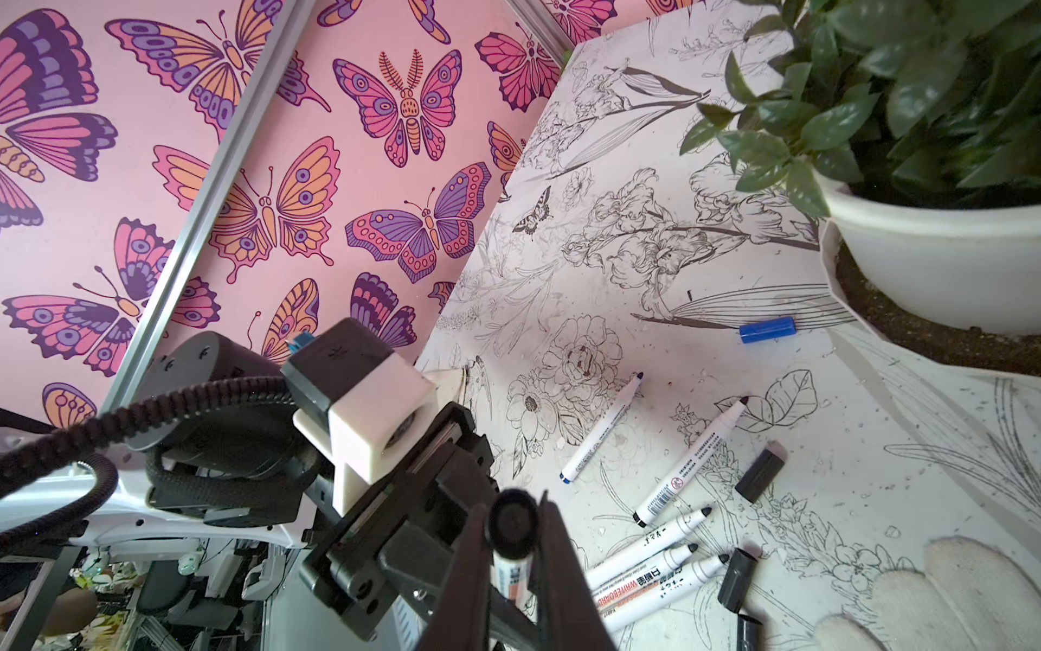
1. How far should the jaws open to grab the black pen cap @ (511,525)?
0.012 meters
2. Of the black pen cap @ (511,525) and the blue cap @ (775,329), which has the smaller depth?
the black pen cap
